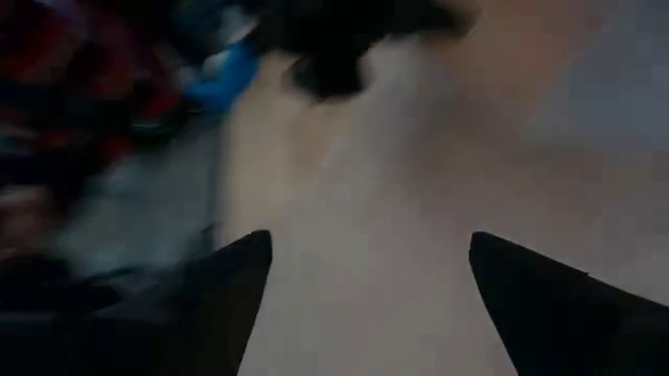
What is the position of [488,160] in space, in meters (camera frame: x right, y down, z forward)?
(0.128, -0.024, 0.280)

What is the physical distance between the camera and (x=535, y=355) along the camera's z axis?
7.6 centimetres

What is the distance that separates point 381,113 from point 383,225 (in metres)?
0.144

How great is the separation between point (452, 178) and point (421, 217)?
0.143 feet

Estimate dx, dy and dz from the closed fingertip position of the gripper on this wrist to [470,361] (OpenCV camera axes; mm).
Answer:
(73, 88, 98)

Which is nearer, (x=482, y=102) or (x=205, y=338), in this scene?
(x=205, y=338)

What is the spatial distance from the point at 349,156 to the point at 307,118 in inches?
4.35

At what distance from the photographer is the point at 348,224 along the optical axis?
31.5cm

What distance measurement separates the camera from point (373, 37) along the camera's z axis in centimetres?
24.9

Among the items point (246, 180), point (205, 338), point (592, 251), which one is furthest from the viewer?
point (246, 180)

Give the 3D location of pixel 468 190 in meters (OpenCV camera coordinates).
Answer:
(0.108, 0.001, 0.273)

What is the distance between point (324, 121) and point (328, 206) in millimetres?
131

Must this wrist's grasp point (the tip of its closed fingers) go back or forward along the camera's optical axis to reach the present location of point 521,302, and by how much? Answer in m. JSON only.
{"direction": "back", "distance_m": 0.028}

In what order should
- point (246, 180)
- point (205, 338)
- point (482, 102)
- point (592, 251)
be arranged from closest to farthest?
1. point (205, 338)
2. point (592, 251)
3. point (482, 102)
4. point (246, 180)

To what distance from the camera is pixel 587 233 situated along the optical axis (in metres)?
0.214

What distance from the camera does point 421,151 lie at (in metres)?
0.321

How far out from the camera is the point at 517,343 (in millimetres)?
82

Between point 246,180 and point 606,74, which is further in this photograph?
point 246,180

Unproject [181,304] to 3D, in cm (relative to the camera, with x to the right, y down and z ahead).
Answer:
(-2.8, 2.1, 6.1)

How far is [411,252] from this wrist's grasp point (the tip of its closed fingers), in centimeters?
16.9

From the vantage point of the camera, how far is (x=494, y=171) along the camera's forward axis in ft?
0.888

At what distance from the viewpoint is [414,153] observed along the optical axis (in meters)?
0.324

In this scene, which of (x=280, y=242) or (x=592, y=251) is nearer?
(x=592, y=251)

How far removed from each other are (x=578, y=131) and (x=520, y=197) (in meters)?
0.070

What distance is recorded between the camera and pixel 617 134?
9.44 inches

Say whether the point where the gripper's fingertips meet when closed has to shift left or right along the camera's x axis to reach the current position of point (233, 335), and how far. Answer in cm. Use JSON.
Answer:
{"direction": "left", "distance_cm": 3.5}

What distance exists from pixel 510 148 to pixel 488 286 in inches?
8.49
